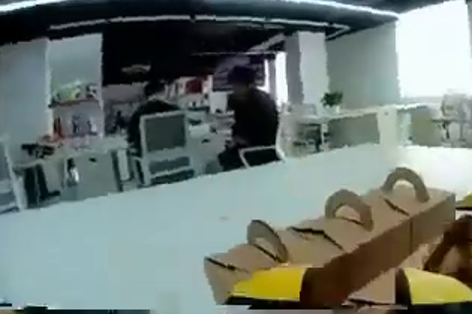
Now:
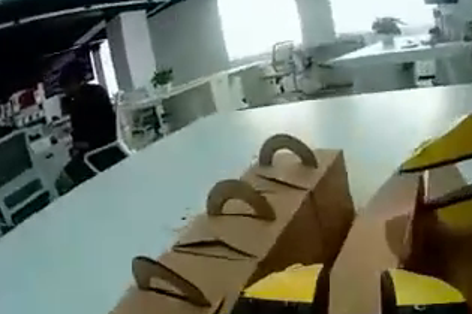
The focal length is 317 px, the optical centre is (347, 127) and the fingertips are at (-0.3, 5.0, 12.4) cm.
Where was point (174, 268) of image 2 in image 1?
[280, 239]
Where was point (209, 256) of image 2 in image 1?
[310, 240]
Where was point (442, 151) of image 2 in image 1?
out of view
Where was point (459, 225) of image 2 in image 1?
out of view
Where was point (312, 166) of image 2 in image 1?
[422, 200]
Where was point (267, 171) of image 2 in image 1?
[387, 194]
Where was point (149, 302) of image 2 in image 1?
[249, 253]
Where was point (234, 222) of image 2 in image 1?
[341, 223]
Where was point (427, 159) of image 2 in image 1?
out of view
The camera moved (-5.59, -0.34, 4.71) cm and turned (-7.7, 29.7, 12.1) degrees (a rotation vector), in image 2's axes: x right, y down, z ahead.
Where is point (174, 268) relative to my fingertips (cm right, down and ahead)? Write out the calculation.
Same point in image 1: (280, 239)
Lens distortion: too large to triangulate
Estimated depth ~ 18.7 cm
Right of the camera ~ -12.5 cm
Down from the camera ~ 10.2 cm
Offset = (right, down, depth) - fingertips = (-12.5, 10.2, 18.7) - (-0.3, 5.0, 12.4) = (-12.2, 5.2, 6.3) cm
Would closing now pinch that exact spot? no
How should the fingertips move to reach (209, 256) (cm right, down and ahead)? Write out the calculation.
Same point in image 1: (310, 240)
Lens distortion: too large to triangulate
Estimated depth ~ 20.2 cm
Right of the camera ~ -10.1 cm
Down from the camera ~ 9.5 cm
Offset = (right, down, depth) - fingertips = (-10.1, 9.5, 20.2) - (-0.3, 5.0, 12.4) = (-9.8, 4.5, 7.8) cm
Would closing now pinch that exact spot? no
